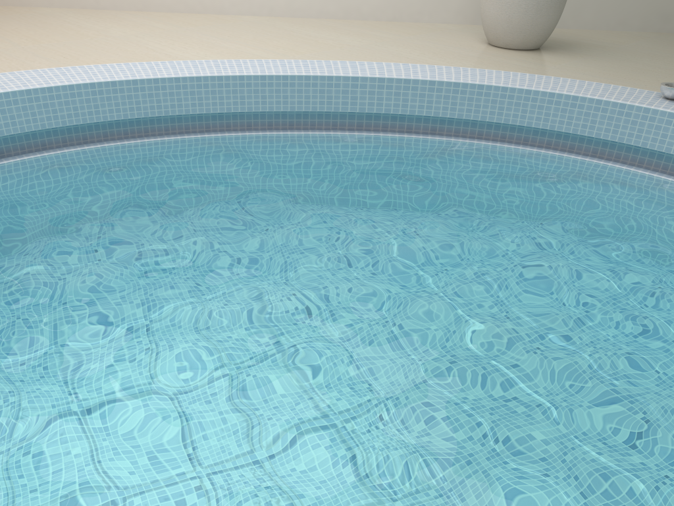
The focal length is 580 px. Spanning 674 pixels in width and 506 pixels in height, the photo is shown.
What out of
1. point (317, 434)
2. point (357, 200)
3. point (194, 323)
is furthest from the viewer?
point (357, 200)

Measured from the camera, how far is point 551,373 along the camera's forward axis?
1.67 meters

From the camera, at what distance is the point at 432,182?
9.25 ft

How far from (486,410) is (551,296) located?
2.11 feet

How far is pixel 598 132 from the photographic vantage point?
10.1 ft

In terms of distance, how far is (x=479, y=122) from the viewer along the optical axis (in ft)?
11.0

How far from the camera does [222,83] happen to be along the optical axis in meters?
3.12

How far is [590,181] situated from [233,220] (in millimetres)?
1780

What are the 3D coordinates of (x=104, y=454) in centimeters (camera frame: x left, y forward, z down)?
(54, 136, 47)

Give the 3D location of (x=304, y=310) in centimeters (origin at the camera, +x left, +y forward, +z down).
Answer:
(10, 188, 19)

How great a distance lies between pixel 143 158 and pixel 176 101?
387 millimetres

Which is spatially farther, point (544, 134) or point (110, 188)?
point (544, 134)

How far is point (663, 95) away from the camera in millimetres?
3018

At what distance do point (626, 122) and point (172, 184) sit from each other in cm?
228

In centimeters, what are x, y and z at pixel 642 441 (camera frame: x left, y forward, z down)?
(-76, 146, 47)

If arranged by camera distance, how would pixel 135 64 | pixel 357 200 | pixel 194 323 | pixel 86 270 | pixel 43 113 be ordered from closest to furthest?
1. pixel 194 323
2. pixel 86 270
3. pixel 357 200
4. pixel 43 113
5. pixel 135 64

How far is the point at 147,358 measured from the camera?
1.65 metres

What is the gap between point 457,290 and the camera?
6.61 feet

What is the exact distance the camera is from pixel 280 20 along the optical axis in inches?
202

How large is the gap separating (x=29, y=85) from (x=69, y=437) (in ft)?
6.62

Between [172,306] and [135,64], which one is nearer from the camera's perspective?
[172,306]

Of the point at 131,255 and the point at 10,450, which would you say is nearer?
the point at 10,450

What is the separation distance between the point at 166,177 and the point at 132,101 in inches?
22.2
